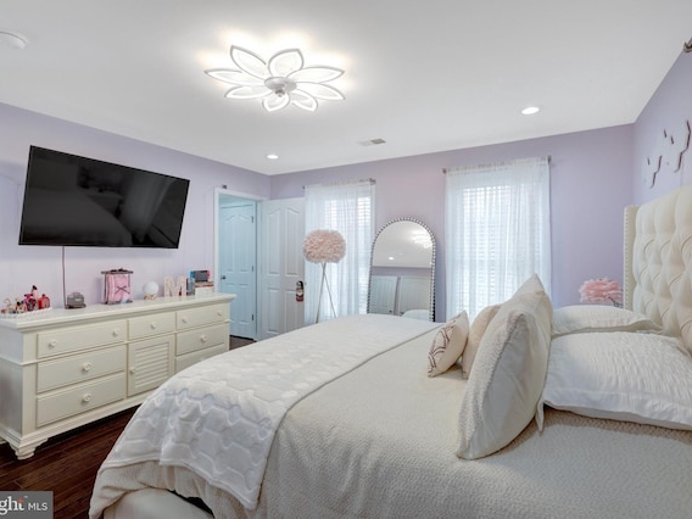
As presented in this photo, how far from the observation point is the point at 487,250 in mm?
3400

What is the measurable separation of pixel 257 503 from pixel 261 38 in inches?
82.0

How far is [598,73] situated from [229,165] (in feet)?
12.7

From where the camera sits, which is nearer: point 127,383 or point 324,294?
point 127,383

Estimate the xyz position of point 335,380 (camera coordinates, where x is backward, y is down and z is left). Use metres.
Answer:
(-1.48, 0.53, 0.04)

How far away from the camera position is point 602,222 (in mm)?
2974

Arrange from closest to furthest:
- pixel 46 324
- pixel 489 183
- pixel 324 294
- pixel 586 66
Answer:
pixel 586 66, pixel 46 324, pixel 489 183, pixel 324 294

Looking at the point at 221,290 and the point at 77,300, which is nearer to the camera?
the point at 77,300

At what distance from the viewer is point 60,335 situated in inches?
97.6

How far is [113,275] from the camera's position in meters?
3.12

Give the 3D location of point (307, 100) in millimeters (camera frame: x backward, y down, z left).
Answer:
(-2338, -1089, 257)

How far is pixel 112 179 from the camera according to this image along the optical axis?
3045 mm

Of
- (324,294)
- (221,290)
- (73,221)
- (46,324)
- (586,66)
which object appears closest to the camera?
(586,66)

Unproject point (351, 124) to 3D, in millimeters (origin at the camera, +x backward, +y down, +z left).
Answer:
(-3004, -1191, -56)

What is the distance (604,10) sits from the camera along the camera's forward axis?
1.52 meters

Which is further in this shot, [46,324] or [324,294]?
[324,294]

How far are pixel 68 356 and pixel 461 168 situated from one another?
375 centimetres

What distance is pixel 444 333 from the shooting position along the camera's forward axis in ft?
5.35

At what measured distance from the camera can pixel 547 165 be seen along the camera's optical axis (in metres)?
3.15

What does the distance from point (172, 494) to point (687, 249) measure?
2.33 metres

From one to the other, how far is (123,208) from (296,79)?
2.14 metres

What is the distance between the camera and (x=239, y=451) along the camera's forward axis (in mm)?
1248

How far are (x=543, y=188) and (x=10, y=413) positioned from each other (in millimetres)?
4590
